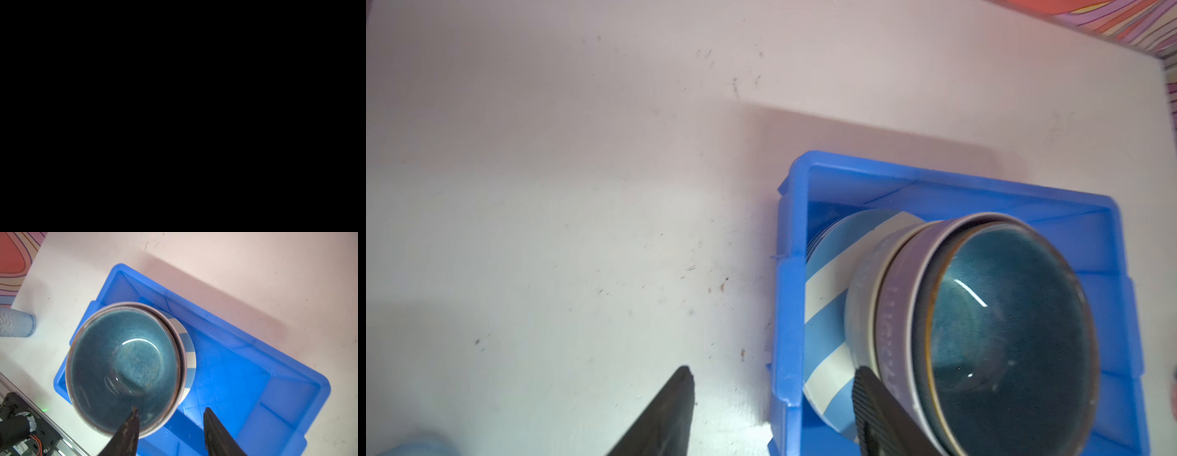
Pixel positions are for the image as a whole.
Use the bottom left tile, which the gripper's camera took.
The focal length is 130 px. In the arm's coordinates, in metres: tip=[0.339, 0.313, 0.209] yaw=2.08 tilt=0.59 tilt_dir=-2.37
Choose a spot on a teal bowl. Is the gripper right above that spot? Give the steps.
Teal bowl: pixel (124, 358)
Where the gripper would land: (177, 396)
Error right in the picture: about -0.092 m
Error up in the picture: about 0.038 m
Picture right, in the arm's axes = (cos(yaw), sin(yaw)) = (cos(2.08), sin(2.08)) = (-0.487, 0.873)
Picture up, in the arm's axes = (-sin(yaw), cos(yaw)) = (-0.873, -0.487)
Move = error right * picture right + error up * picture up = -0.092 * (-0.487, 0.873) + 0.038 * (-0.873, -0.487) = (0.012, -0.099) m
New position = tip + move = (0.339, 0.313) + (0.012, -0.099) = (0.351, 0.214) m
Length of the move = sqrt(0.012^2 + (-0.099)^2) = 0.100 m
Lined up (within 0.02 m)? 0.100 >= 0.02, so no
